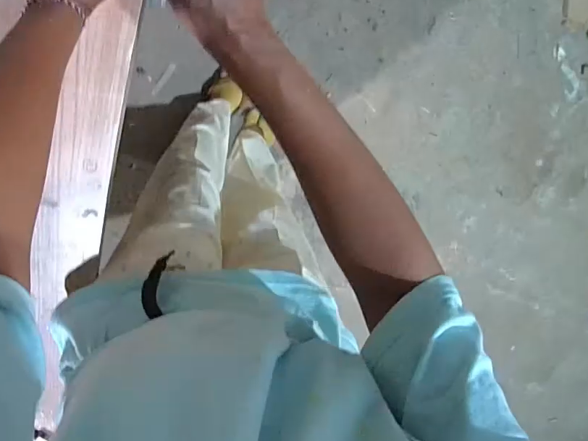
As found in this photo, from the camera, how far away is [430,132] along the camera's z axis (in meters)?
1.225

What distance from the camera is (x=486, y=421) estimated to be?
0.212 meters

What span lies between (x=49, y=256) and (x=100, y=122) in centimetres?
16.9

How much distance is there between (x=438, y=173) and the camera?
1.313m

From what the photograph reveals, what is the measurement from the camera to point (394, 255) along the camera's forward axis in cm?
28.2

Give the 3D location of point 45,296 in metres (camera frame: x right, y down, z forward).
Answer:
(-0.279, 0.086, 0.443)

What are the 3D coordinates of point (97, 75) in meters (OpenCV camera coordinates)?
(-0.156, -0.123, 0.330)

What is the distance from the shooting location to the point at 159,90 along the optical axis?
1.079 m

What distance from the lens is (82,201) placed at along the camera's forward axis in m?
0.390

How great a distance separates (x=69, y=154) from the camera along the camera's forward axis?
14.25 inches

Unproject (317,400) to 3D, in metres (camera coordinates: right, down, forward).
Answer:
(0.017, 0.099, 0.237)

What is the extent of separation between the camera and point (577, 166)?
4.403 ft

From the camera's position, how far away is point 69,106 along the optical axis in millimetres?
339
